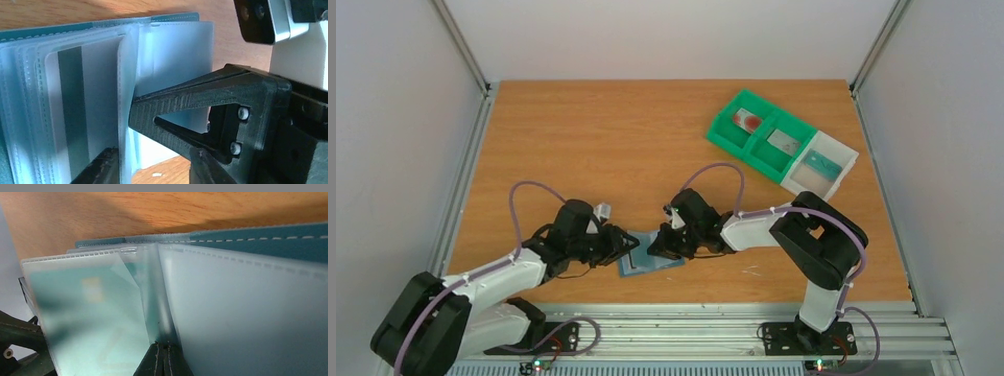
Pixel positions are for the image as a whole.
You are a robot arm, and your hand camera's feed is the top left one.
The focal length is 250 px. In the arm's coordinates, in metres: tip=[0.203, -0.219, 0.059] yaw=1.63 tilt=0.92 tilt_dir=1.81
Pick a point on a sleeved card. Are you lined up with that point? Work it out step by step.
Sleeved card: at (73, 114)
Going straight down, the gripper lands at: (84, 125)
Offset right in the image ≈ -0.006 m
Offset up in the image ≈ 0.008 m
Image right, in the arm's axes = (cos(yaw), sin(yaw)) = (cos(1.63), sin(1.63)) = (-0.059, 0.998)
Image up, in the arm's axes = (-sin(yaw), cos(yaw)) = (-0.998, -0.059)
Move = offset right · image right + offset up · image up = -0.006 · (-0.059, 0.998) + 0.008 · (-0.998, -0.059) = (-0.008, -0.006) m
Target = tip + move = (0.203, -0.219) + (-0.008, -0.006) = (0.195, -0.225) m
Distance to move = √((-0.008)² + (-0.006)²) = 0.010 m
Lined up (within 0.02 m)? 0.010 < 0.02, so yes
